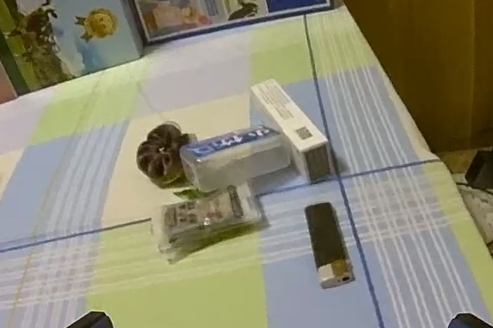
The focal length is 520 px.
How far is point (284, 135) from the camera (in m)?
0.46
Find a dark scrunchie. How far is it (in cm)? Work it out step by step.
Pixel: (159, 155)
Endpoints: (161, 188), (165, 122)
Apparent span = sqrt((165 - 161)**2 + (188 - 122)**2) = 66 px
True span ~ 6.5 cm
Depth = focal length * true span / apparent span = 520 * 6.5 / 66 = 51.2 cm
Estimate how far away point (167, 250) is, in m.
0.43
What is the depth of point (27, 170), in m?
0.56
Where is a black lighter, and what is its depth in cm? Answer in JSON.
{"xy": [329, 245], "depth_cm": 39.8}
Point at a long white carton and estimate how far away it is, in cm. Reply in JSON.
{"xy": [291, 122], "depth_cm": 46.5}
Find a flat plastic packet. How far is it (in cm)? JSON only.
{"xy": [206, 219], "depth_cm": 42.2}
